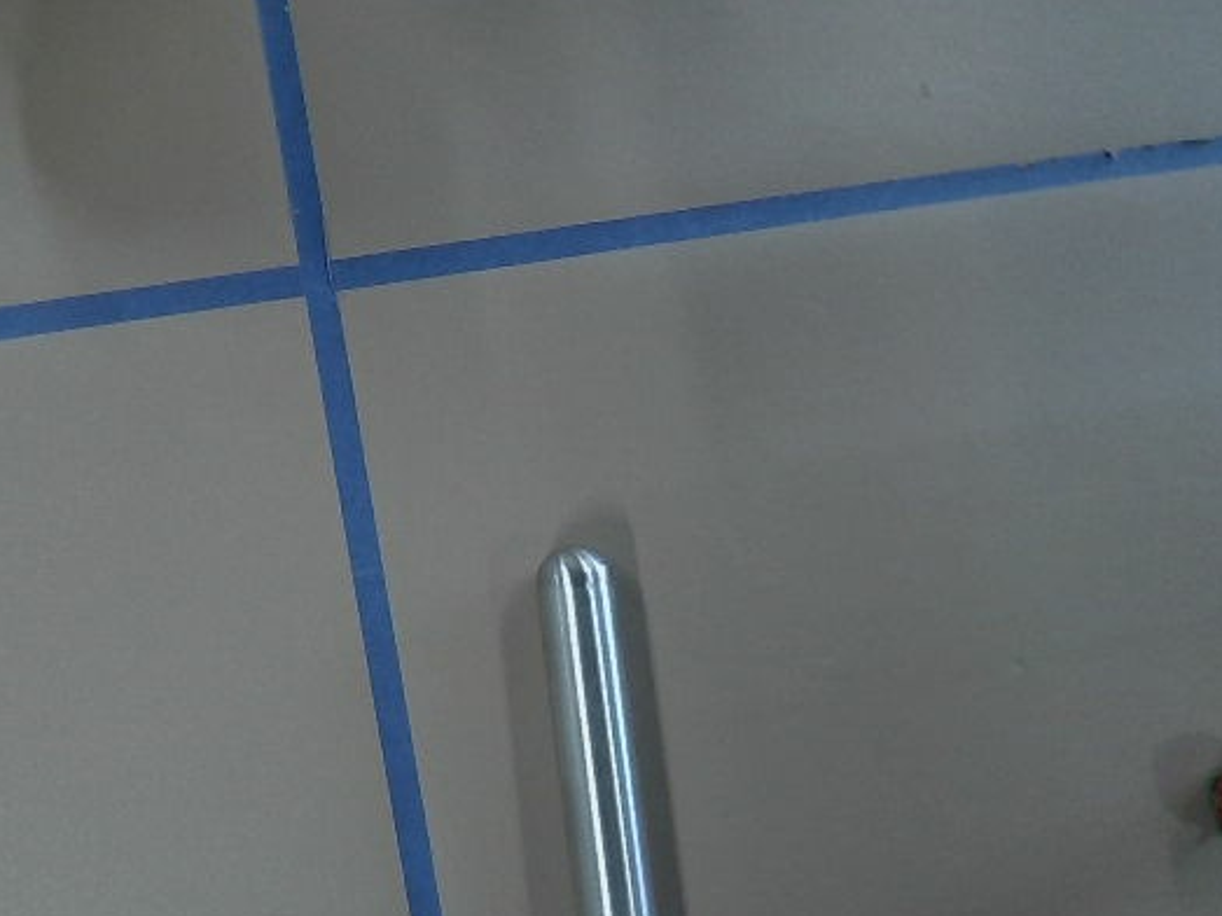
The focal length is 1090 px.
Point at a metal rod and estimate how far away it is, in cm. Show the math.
Pixel: (575, 592)
Opposite edges: (570, 838), (642, 830)
Apparent span = √((642 − 570)² + (838 − 830)²) = 72 px
Real span ≈ 2.2 cm
Distance = focal length × real span / apparent span = 1090 × 2.2 / 72 = 33.3 cm
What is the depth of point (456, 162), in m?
0.342
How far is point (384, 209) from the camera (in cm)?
34.1
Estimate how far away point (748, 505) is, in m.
0.352
